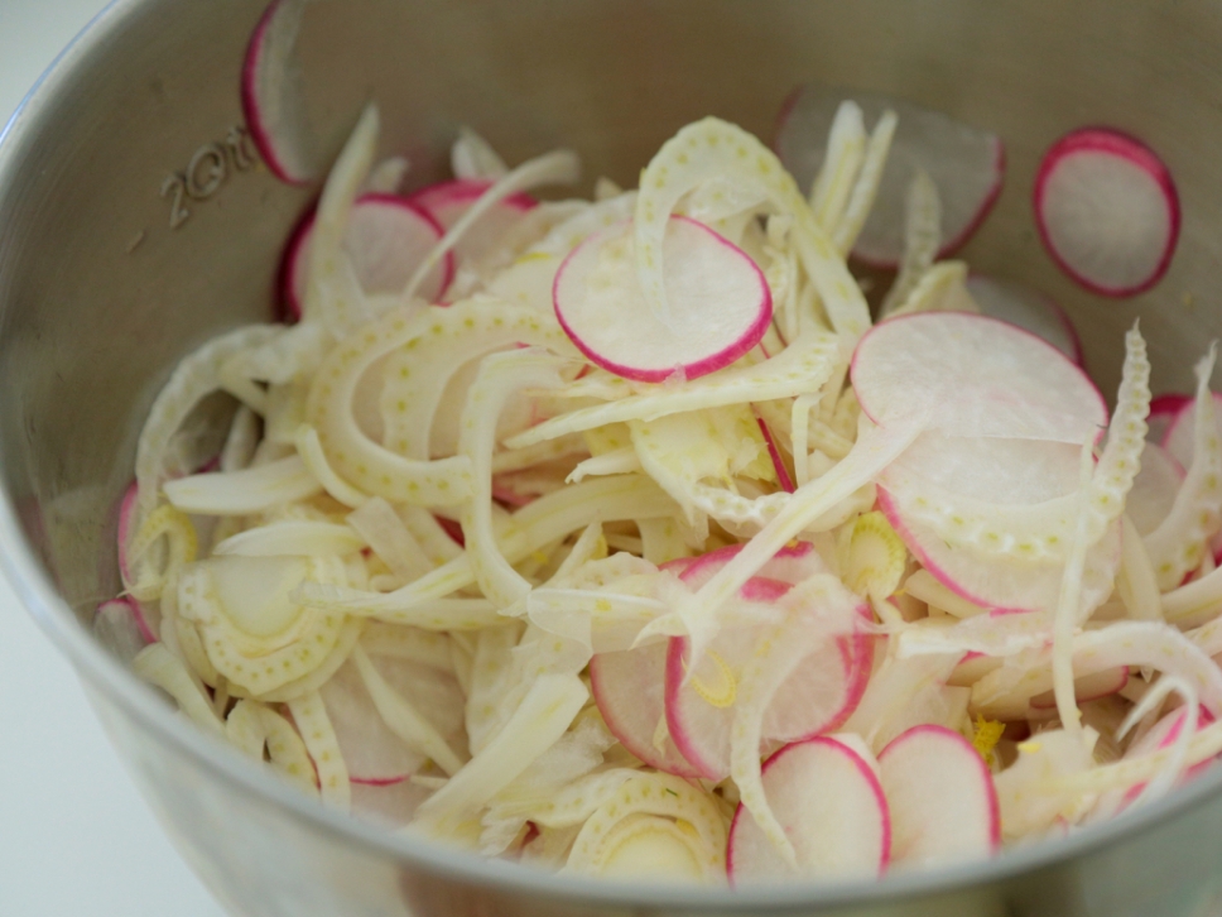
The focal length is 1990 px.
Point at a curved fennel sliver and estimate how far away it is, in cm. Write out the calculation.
Position in the image: (705, 392)
Edges: (505, 442), (835, 358)
Apparent span = √((835 − 505)² + (442 − 358)²) = 341 px
Actual span ≈ 4.8 cm
Distance = focal length × actual span / apparent span = 1990 × 4.8 / 341 = 28.0 cm
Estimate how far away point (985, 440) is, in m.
0.28
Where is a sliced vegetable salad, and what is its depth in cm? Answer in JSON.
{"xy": [734, 514], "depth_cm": 27.4}
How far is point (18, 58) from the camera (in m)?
0.36
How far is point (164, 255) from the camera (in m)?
0.29
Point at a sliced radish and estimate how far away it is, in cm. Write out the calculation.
Position in the image: (972, 379)
Edges: (855, 355), (1103, 407)
Apparent span = √((1103 − 855)² + (407 − 355)²) = 253 px
Actual span ≈ 3.7 cm
Distance = focal length × actual span / apparent span = 1990 × 3.7 / 253 = 29.1 cm
